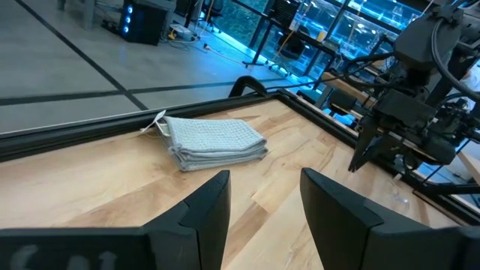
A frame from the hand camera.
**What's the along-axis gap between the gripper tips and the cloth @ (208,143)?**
0.260 m.

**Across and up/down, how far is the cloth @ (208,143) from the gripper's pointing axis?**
0.064 m to the left; 0.084 m down.

